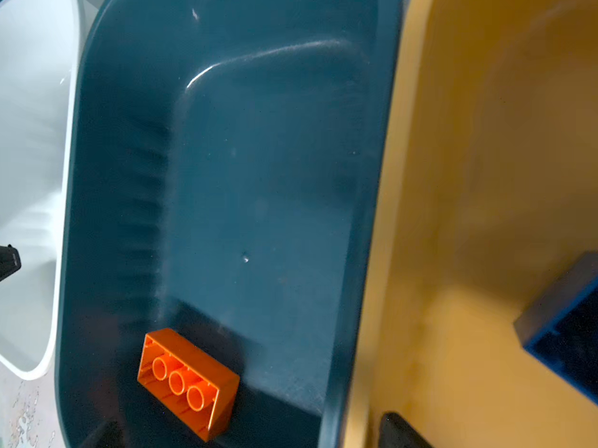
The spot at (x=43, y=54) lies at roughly 24.7 cm from the camera.
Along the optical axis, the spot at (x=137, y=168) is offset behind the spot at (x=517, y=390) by 6.3 cm.
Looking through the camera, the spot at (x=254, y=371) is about 17.8 cm away.
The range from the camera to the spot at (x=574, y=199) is 12.9 cm.
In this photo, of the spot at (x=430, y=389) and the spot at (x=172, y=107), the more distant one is the spot at (x=172, y=107).
